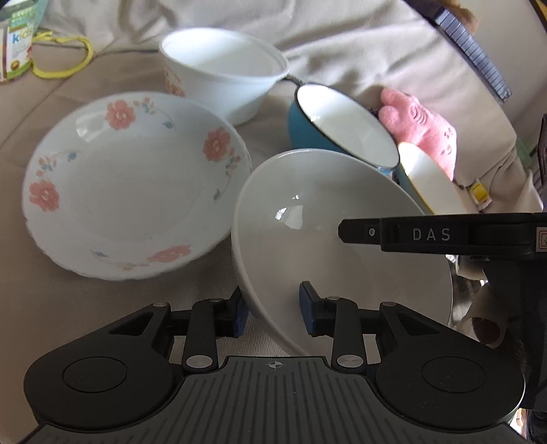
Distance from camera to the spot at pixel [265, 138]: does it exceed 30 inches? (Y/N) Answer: N
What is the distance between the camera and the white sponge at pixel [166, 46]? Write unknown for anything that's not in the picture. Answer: unknown
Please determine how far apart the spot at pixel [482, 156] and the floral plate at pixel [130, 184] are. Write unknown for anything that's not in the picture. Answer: Going straight from the spot at pixel [482, 156] to the floral plate at pixel [130, 184] covers 33.5 inches.
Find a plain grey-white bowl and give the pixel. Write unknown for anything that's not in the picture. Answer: [324, 212]
